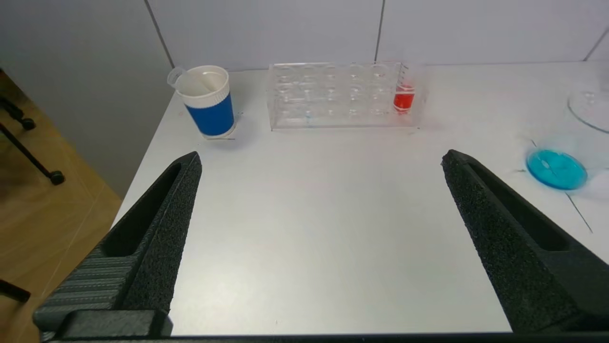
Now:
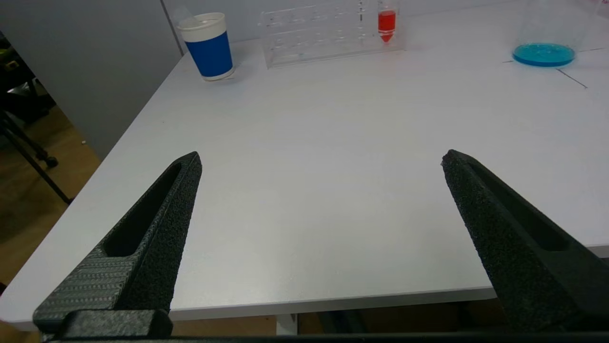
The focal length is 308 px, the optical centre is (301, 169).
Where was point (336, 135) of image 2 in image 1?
[342, 258]
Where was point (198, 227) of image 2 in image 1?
out of view
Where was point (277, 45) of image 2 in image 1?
[283, 102]
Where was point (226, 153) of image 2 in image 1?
[228, 266]
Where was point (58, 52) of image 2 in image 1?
[35, 55]
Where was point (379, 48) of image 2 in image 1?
[393, 123]
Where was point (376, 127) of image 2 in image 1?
[381, 254]
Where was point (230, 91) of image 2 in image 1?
[231, 162]
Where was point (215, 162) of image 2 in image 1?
[217, 278]
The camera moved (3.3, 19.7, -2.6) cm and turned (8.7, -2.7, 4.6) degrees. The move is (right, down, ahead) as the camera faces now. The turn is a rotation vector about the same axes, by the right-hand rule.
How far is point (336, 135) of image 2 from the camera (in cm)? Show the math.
Same point in image 1: (342, 258)
Lens distortion: small
With the camera's turn undone = (342, 258) rotated by (-8.7, 2.7, -4.6) degrees = (369, 308)
Shift in y = 308 - 135 = 173 px
Pixels from centre = 308 - 169 = 139 px
Depth = (focal length * move down - pixels from centre * move ahead) / shift = (308 * 19.7 - 139 * (-2.6)) / 173 = (6067.6 - (-361.4)) / 173 = 6429 / 173 = 37.2 cm
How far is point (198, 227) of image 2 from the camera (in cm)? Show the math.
Same point in image 1: out of view, so can't triangulate
Estimated depth ≈ 29.4 cm
